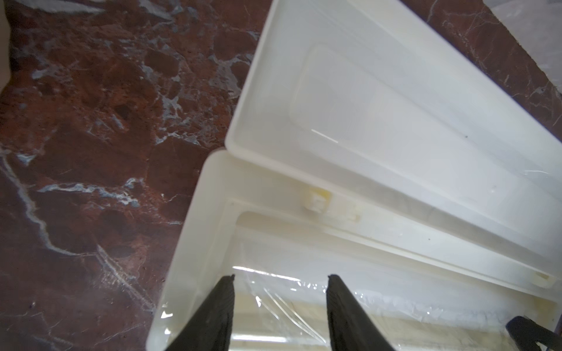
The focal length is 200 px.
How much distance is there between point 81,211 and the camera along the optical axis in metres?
0.13

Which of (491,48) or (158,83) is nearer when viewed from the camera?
(158,83)

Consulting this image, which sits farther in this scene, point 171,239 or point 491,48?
point 491,48

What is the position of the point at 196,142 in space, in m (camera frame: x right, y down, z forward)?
(-0.062, -0.022, 0.146)

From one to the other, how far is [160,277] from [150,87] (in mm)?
132

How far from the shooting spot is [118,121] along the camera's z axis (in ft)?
0.43

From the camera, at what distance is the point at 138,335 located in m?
0.16

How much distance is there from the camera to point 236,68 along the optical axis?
5.74 inches

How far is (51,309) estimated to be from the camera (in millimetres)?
137

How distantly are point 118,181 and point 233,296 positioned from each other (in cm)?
11.0

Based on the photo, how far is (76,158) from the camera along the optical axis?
12.8 centimetres

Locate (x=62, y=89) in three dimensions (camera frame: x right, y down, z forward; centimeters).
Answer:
(-13.4, -4.9, 12.1)

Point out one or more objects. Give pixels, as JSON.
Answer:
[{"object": "plastic wrap", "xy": [289, 300]}]

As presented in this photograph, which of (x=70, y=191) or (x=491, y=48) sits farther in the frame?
(x=491, y=48)

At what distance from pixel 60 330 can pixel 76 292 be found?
28 mm

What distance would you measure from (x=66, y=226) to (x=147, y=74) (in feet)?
0.36

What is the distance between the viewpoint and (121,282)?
14.7 centimetres

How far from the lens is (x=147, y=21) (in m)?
0.13
